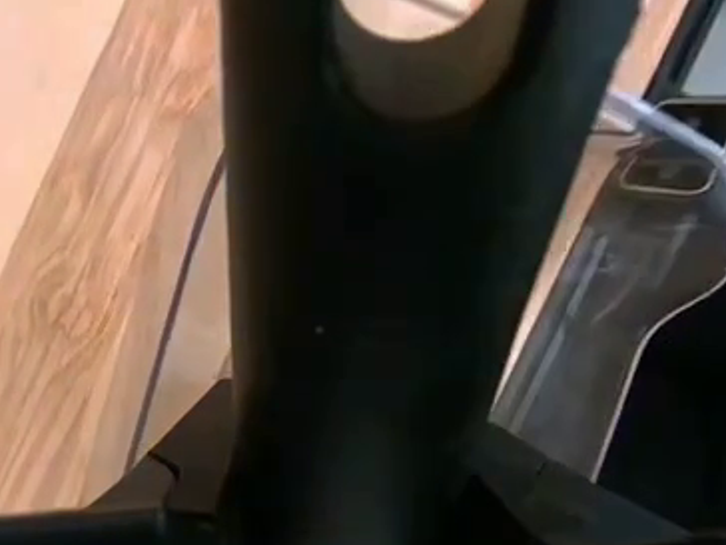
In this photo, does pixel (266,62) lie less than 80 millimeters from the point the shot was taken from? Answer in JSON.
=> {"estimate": true}
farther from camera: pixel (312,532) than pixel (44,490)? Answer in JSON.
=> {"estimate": false}
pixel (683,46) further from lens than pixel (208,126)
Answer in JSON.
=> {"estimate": true}
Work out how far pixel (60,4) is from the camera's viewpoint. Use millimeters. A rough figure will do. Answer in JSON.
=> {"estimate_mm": 204}
